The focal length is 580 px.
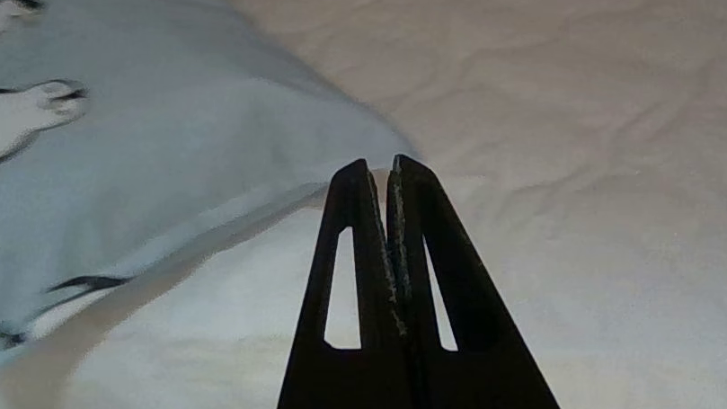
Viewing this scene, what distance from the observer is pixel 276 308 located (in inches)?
18.08

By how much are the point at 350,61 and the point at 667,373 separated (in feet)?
1.550

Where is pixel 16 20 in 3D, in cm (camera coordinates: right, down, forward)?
(-26.9, -14.3, 43.3)

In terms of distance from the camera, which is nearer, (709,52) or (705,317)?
(705,317)

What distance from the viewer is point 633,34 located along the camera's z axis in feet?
2.617

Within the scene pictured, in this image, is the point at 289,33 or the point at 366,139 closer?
the point at 366,139

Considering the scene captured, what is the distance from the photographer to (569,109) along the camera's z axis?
66.0 cm

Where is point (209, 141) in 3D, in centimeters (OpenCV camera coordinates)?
(-10.8, -4.4, 40.1)

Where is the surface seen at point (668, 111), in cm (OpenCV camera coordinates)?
(34.7, -10.7, 66.8)

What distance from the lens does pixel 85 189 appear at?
37.2cm

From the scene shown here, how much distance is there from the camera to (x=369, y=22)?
79.2cm

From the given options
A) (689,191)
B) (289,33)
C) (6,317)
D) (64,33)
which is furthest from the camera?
(289,33)

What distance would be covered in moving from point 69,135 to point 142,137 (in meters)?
0.047

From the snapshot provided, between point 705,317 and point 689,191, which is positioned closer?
point 705,317

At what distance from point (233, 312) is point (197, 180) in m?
0.121

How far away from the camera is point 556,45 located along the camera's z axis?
77.0cm

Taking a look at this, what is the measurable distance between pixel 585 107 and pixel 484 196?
208 millimetres

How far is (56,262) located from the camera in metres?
0.365

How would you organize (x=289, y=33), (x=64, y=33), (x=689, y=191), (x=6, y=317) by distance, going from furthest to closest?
1. (x=289, y=33)
2. (x=689, y=191)
3. (x=64, y=33)
4. (x=6, y=317)

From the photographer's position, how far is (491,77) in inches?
27.63

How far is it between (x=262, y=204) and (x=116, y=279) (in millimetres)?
112

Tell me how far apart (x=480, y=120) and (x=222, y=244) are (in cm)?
31.7

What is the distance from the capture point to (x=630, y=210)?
21.48 inches
